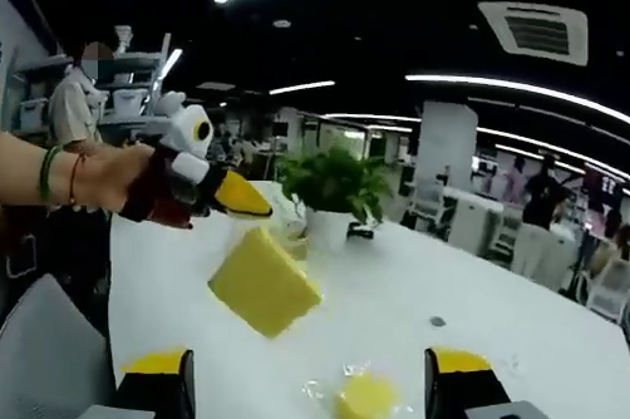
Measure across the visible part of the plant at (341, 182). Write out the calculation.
Physical size: about 35.3 cm
Endpoints: (281, 166), (389, 195)
Size in the image = sqrt((389 - 281)^2 + (195 - 166)^2) = 112 px
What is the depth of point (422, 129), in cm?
509.0
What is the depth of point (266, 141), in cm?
576.7
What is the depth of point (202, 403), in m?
0.286
